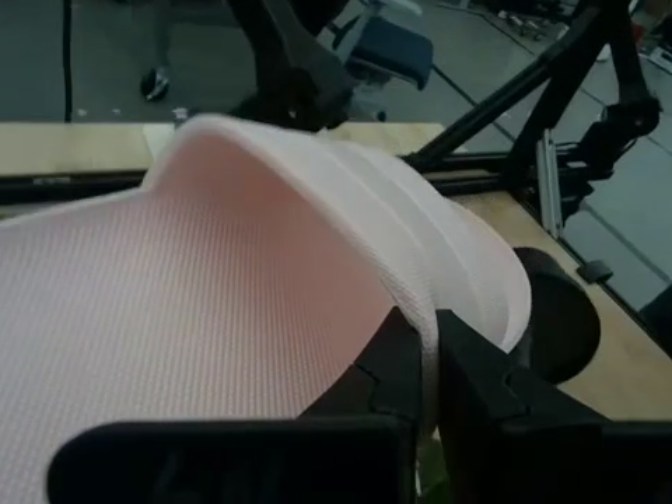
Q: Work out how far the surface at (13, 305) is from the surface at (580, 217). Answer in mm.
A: 2530 millimeters
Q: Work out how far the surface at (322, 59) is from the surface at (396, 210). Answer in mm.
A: 345 millimeters
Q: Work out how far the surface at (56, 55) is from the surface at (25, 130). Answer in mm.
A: 2164 millimeters
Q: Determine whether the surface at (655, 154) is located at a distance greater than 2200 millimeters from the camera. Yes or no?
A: Yes.
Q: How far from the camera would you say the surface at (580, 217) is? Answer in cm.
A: About 225.7 centimeters.
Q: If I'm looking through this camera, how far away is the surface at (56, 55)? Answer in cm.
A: Roughly 226.0 centimeters.
